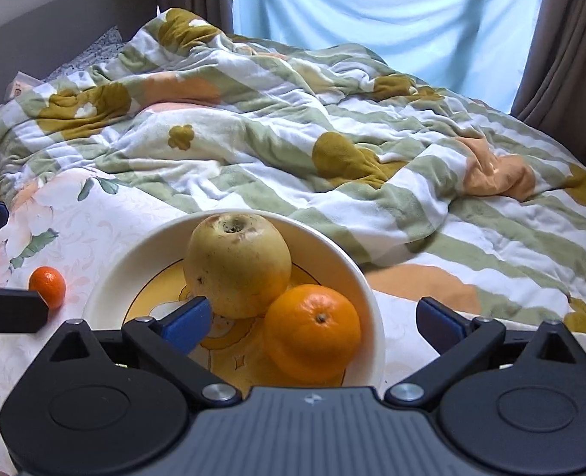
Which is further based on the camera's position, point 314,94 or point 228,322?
point 314,94

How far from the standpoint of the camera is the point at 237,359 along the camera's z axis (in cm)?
20.0

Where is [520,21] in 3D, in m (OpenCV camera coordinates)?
(0.851, -0.817, 0.764)

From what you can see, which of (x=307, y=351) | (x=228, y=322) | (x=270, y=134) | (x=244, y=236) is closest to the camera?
(x=307, y=351)

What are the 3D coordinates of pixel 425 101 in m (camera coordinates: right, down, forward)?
(0.370, -0.381, 0.786)

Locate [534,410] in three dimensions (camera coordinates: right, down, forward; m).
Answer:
(0.045, 0.034, 0.041)

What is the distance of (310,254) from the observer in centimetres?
23.4

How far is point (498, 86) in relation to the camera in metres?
1.000

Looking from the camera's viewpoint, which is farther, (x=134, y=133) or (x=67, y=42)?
(x=67, y=42)

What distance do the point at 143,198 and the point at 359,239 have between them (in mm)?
287

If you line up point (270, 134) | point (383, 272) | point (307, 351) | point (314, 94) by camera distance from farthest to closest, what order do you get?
point (314, 94) → point (270, 134) → point (383, 272) → point (307, 351)

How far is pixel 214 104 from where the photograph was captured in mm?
770

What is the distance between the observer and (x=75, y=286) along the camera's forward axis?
0.769 feet

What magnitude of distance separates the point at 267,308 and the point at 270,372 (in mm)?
44

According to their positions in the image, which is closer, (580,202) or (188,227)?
(188,227)

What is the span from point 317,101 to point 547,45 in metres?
0.867

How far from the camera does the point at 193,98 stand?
759mm

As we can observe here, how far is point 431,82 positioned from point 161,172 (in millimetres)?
1108

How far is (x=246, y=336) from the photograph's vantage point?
210 mm

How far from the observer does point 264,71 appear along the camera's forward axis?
0.760 meters

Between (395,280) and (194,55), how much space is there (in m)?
0.805

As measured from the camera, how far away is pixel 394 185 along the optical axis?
50.6 cm

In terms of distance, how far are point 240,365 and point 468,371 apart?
0.529ft
